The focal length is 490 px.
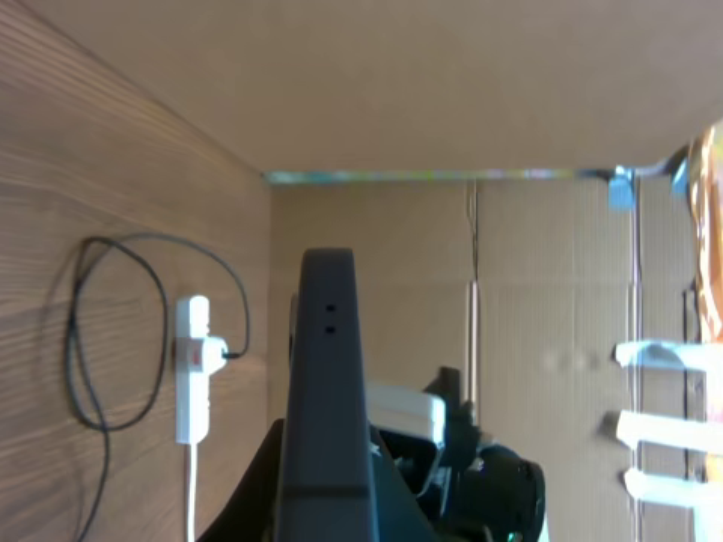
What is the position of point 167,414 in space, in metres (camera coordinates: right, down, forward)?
(-0.263, 0.195, 0.647)

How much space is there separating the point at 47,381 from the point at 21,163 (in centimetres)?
19.8

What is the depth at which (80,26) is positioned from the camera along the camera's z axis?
0.442 meters

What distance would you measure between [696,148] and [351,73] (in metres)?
0.761

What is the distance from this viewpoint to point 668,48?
51.6 cm

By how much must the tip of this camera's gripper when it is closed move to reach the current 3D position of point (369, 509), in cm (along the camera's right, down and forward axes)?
(0.8, -0.3, -3.2)

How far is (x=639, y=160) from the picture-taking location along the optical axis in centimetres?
91.7

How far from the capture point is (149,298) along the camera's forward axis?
1.983 feet

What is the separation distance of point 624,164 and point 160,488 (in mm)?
959

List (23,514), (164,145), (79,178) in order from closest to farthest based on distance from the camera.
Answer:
(23,514)
(79,178)
(164,145)

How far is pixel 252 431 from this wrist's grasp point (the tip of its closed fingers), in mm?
934

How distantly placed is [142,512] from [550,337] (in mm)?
772

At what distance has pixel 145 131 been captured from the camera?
1.944 ft

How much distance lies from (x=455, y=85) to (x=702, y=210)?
648mm

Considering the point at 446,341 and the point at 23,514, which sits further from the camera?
the point at 446,341

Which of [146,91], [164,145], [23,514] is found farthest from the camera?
[164,145]

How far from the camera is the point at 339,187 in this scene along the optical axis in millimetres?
1061

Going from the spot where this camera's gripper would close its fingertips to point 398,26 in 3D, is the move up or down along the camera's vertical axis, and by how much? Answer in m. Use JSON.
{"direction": "up", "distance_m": 0.266}

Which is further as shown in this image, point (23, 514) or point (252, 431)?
point (252, 431)

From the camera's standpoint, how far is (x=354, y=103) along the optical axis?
2.139 feet

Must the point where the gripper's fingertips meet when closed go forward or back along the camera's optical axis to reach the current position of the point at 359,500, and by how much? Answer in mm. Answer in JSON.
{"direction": "back", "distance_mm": 33}

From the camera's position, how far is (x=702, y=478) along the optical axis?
36.70 inches

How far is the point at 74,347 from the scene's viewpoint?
469mm

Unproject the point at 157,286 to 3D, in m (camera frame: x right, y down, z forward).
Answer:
(-0.266, 0.020, 0.621)

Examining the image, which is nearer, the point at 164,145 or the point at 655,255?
the point at 164,145

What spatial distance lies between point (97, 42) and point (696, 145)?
1024 mm

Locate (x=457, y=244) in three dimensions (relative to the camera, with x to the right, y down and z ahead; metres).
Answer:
(0.194, -0.054, 1.019)
